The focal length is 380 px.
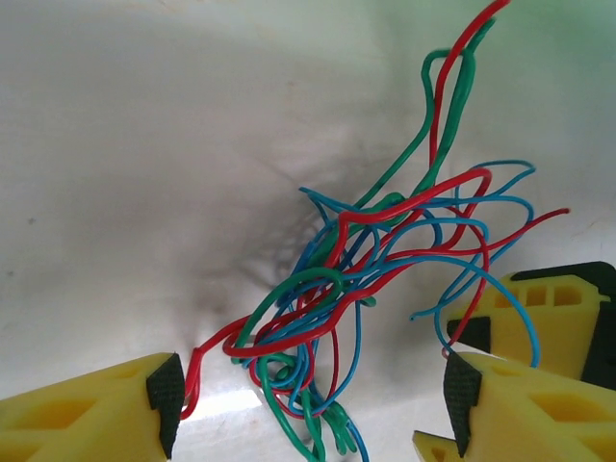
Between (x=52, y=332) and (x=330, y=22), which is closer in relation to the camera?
(x=52, y=332)

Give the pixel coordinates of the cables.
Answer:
(366,260)

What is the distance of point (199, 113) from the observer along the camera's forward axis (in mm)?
132

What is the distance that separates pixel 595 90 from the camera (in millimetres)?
242

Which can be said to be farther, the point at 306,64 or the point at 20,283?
the point at 306,64

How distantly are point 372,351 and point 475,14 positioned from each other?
6.87 inches

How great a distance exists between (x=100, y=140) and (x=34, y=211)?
2.9cm

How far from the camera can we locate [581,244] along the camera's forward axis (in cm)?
24.7

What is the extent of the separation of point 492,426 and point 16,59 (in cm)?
15.2

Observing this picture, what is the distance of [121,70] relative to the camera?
0.394ft

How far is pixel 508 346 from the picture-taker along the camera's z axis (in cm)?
16.7

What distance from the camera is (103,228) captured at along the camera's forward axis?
12.1 cm

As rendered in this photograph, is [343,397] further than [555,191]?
No

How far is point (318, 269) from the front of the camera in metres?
0.120

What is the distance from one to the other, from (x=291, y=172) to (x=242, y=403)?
9.2 cm

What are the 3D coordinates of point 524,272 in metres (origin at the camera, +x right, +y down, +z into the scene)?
(0.099, 0.019, 0.173)

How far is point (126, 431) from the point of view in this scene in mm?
68

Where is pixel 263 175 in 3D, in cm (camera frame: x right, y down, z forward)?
(-1.7, -2.1, 14.4)
